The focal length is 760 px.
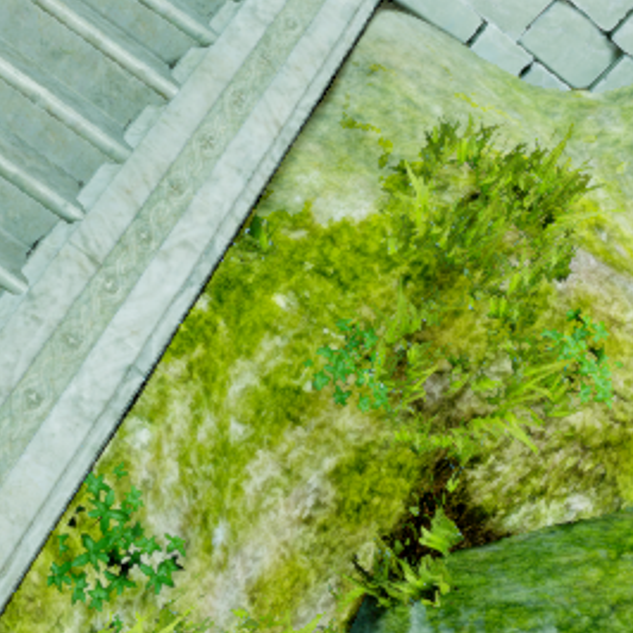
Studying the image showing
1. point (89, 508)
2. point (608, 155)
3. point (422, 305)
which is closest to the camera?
point (89, 508)

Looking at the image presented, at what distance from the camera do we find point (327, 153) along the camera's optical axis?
472 cm

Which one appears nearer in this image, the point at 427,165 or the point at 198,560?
the point at 198,560

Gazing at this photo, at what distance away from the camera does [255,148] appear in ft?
11.5

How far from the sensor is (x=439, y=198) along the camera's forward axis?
4757mm

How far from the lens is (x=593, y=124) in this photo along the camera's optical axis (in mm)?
6304

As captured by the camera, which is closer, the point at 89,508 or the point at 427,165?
the point at 89,508

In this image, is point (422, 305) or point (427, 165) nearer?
point (422, 305)

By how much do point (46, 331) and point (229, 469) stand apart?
56.2 inches

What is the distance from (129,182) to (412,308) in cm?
173

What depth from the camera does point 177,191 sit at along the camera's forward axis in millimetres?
3254

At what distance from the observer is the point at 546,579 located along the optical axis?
3.94 m

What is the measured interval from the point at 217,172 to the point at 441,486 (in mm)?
2068

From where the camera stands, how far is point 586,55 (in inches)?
265

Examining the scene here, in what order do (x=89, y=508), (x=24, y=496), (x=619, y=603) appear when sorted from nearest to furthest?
(x=24, y=496)
(x=89, y=508)
(x=619, y=603)

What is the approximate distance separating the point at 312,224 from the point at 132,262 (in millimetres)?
1564

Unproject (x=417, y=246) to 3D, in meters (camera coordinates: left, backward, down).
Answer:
(-0.48, -4.15, -0.36)

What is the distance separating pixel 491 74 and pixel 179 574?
4531mm

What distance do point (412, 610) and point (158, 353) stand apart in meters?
1.83

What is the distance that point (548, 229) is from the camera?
4.60m

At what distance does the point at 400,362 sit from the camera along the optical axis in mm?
4271

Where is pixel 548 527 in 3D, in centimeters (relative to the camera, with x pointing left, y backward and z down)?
(-115, -430, 110)

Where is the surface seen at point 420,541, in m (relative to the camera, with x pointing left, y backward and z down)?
(-0.46, -3.82, 1.08)
